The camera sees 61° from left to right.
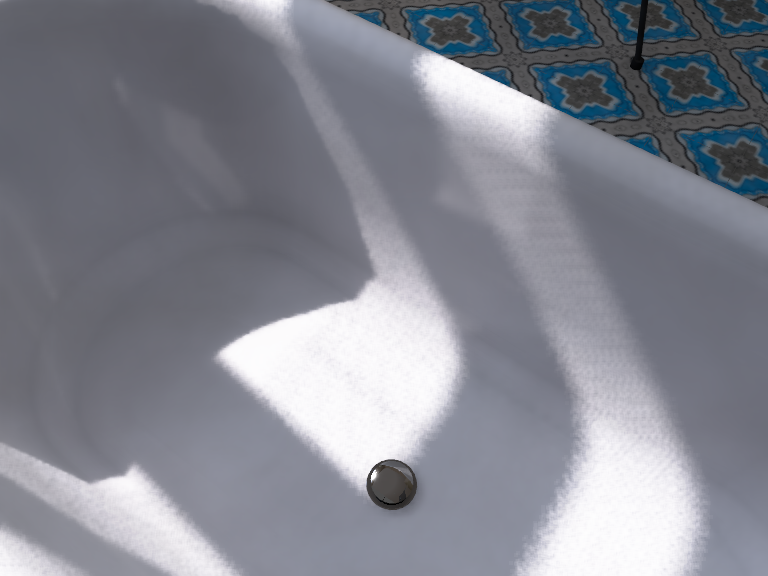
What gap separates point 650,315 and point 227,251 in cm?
75.7

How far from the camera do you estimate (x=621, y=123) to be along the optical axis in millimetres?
1698

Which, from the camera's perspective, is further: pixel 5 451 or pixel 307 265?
pixel 307 265

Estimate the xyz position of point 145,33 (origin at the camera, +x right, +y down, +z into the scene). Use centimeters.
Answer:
(-38.0, -40.5, 103.9)

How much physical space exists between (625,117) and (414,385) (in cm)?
103.3

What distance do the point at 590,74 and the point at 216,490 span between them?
4.798 ft

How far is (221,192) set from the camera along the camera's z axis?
47.94 inches

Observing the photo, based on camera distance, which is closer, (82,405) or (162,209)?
(82,405)

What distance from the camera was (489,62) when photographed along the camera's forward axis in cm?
181.7

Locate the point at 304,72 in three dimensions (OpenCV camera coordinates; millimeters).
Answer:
(-123, -332, 1006)

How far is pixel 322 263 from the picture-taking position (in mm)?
1213

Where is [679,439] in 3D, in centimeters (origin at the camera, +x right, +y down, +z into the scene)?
(44.4, 22.8, 98.0)

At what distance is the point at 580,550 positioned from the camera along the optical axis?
0.98 metres

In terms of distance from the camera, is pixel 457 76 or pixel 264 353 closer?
pixel 457 76

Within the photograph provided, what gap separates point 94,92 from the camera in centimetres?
107.6

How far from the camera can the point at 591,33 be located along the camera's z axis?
75.18 inches

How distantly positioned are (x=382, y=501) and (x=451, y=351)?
27.9 centimetres

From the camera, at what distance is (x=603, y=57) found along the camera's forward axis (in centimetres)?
184.9

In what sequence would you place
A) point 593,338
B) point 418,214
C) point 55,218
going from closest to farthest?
point 593,338 < point 418,214 < point 55,218

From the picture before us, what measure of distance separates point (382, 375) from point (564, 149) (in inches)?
19.55

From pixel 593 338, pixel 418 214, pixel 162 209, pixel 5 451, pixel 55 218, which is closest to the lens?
pixel 5 451

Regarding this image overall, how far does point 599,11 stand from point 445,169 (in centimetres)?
133.8

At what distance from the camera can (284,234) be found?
48.62 inches
